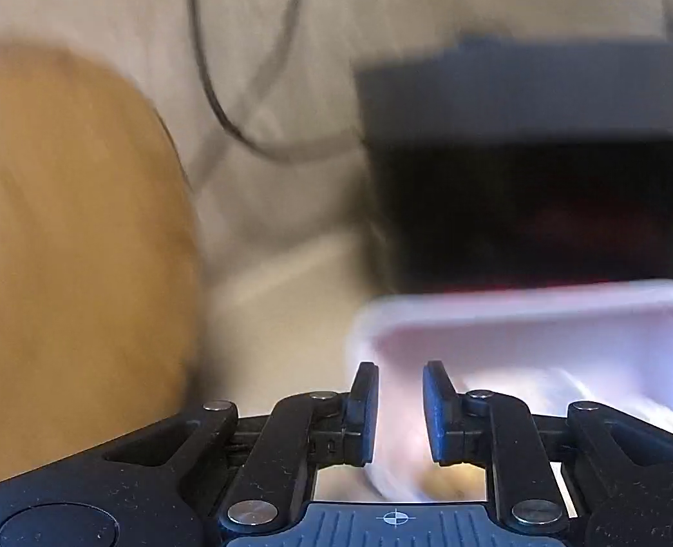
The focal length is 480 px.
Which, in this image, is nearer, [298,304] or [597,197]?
[597,197]

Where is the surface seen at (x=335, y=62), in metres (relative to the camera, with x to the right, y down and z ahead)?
(-0.005, -0.232, 0.492)

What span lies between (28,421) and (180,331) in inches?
4.29

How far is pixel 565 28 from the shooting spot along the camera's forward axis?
47.0cm

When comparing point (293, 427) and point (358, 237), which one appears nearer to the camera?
point (293, 427)

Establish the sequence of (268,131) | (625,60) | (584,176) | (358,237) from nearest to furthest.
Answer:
1. (625,60)
2. (584,176)
3. (268,131)
4. (358,237)

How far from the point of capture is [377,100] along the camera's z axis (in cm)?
33.0

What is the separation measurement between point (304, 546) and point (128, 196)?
0.24 metres

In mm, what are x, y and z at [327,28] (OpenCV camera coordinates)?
(-16, -267, 477)

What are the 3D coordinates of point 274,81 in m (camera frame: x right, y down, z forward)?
(-0.066, -0.189, 0.447)

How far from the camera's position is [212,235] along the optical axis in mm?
428

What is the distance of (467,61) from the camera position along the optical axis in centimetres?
26.0

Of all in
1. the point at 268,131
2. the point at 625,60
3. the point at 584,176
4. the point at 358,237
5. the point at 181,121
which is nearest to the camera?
the point at 625,60

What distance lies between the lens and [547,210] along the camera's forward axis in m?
0.26

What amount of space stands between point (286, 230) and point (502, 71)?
287mm

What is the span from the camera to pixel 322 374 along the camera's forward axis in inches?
15.38

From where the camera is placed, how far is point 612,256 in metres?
0.25

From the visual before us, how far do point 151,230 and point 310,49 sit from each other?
1.008 feet

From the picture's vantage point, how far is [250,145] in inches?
17.42

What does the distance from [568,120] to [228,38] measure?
0.32 m

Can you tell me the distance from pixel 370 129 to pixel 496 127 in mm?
111

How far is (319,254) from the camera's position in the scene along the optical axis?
0.50 m

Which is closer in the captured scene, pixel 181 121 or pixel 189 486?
pixel 189 486
